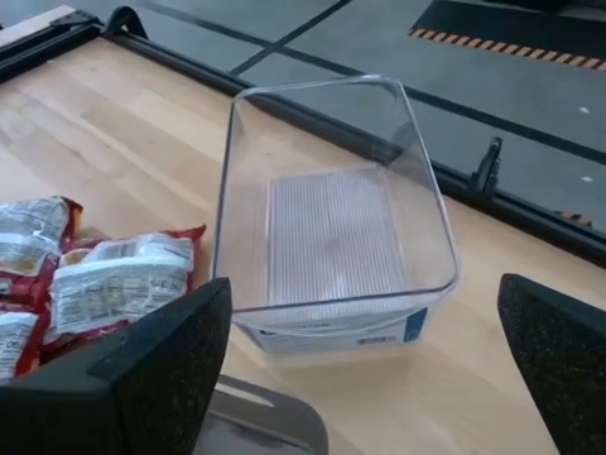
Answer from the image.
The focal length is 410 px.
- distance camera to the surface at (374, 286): 13.9 inches
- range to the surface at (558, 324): 3.1 inches
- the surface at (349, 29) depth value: 96.8 inches
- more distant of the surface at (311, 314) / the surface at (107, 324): The surface at (107, 324)
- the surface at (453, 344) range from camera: 12.3 inches
